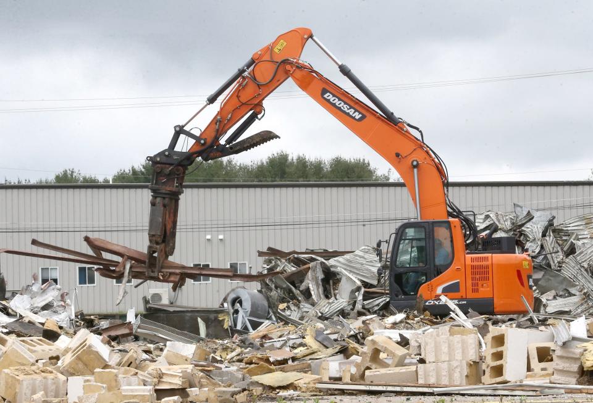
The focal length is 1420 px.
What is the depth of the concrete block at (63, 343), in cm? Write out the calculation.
Edge pixels: (70, 337), (60, 349)
True size ≈ 22.4 cm
Size in the image = √((70 - 60)² + (349 - 337)²) = 16 px
Distance = focal length × true size / size in the image = 1420 × 22.4 / 16 = 1988.0 cm
